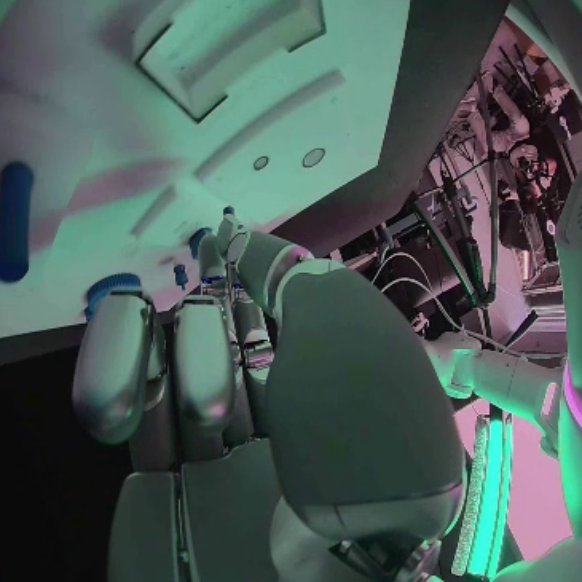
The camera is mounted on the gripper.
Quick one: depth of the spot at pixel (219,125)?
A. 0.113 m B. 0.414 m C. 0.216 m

A. 0.113 m

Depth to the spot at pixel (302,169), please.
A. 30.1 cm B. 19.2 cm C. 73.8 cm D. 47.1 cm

B. 19.2 cm

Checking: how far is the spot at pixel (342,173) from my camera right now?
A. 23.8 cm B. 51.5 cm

A. 23.8 cm

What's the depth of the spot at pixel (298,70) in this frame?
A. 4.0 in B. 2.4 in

A. 4.0 in

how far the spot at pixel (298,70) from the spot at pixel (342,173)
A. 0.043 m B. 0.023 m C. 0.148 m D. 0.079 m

C. 0.148 m

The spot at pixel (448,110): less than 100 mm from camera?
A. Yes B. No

B. No

